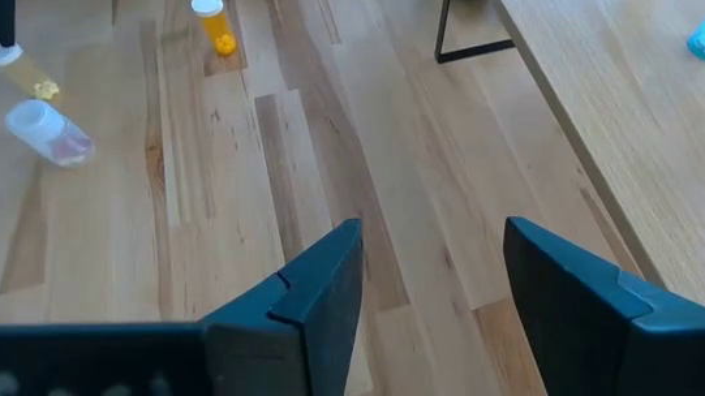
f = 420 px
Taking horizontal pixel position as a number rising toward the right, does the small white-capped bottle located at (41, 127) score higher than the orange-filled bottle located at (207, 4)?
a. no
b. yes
a. no
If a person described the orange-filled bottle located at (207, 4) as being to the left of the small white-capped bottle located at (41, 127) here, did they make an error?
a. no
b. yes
b. yes
